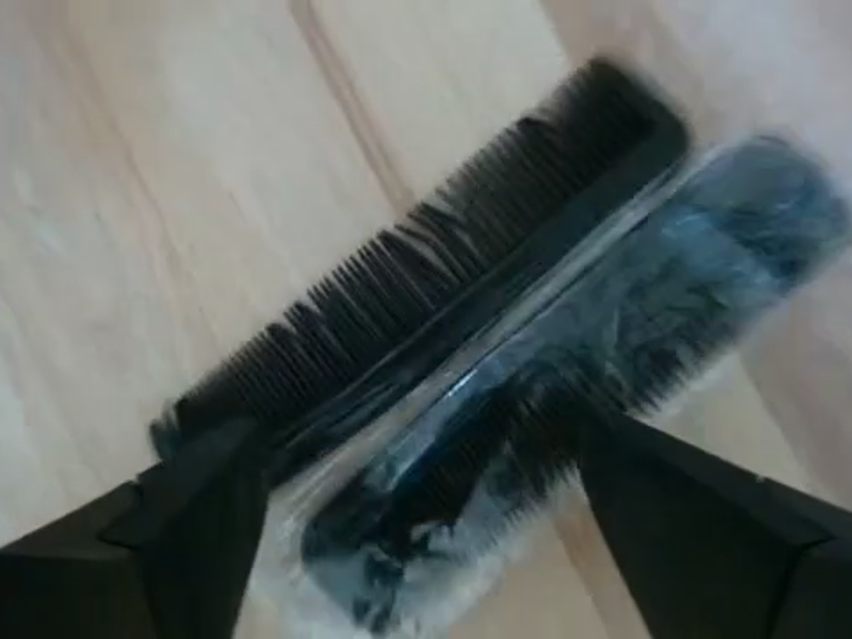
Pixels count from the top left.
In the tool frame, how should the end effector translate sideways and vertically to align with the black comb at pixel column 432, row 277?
0.3 cm to the right / 2.4 cm up
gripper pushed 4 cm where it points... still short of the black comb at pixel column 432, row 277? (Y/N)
N
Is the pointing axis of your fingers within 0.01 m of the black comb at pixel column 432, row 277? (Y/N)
N
